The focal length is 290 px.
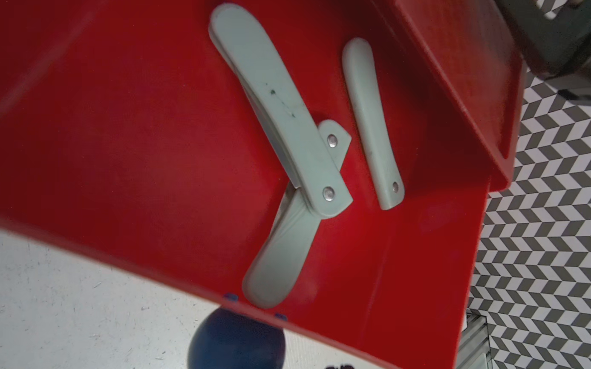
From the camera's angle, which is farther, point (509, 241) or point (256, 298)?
point (509, 241)

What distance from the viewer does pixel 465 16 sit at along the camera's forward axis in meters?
0.14

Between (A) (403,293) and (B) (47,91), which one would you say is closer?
(B) (47,91)

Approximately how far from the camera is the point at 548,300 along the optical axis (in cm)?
46.4

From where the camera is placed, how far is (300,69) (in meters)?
0.15

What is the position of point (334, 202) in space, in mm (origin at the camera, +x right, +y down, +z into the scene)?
(20, 9, 140)

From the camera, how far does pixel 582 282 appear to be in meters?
0.42

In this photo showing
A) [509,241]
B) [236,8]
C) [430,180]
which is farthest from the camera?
[509,241]

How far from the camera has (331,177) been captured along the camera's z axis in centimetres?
13.9

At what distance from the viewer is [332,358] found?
1.112ft

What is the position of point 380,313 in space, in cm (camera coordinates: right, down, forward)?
(5.3, 7.4, 16.6)

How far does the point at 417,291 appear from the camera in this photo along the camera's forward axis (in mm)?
156

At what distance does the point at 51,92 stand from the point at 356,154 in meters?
0.14

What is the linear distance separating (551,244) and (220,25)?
0.60 meters

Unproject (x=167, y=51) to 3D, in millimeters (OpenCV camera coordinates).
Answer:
(-50, -49, 122)

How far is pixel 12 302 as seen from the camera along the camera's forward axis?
19.6 centimetres

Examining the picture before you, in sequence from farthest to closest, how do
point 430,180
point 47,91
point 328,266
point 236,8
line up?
1. point 430,180
2. point 328,266
3. point 236,8
4. point 47,91

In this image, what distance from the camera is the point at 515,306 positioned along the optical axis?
0.51 metres

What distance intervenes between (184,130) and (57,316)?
0.18 m

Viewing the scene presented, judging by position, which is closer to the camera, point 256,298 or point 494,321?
point 256,298

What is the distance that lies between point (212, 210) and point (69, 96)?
5.9cm

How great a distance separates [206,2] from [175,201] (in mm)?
80

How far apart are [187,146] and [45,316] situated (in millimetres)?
178
